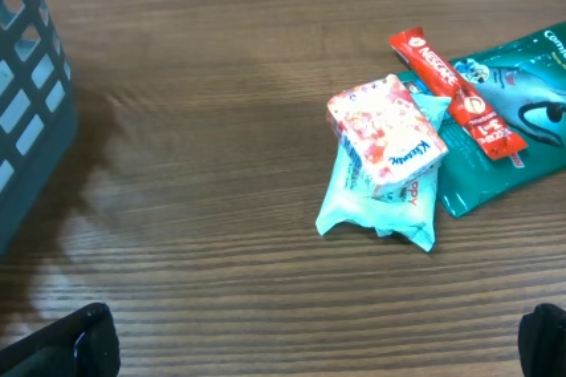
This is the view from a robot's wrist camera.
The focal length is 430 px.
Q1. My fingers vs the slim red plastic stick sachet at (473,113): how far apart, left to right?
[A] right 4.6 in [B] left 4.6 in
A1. [A] right 4.6 in

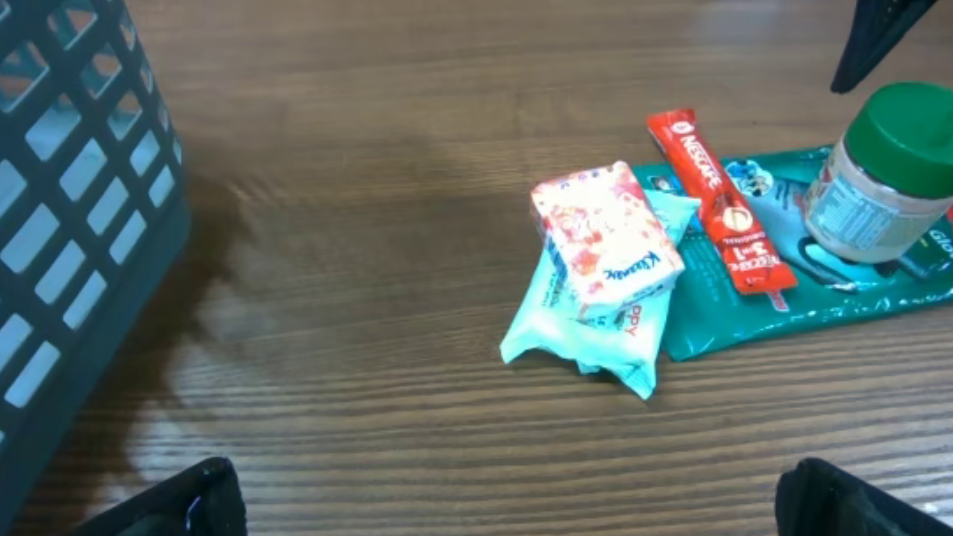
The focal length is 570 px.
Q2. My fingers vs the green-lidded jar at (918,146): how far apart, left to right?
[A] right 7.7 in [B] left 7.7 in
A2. [A] right 7.7 in

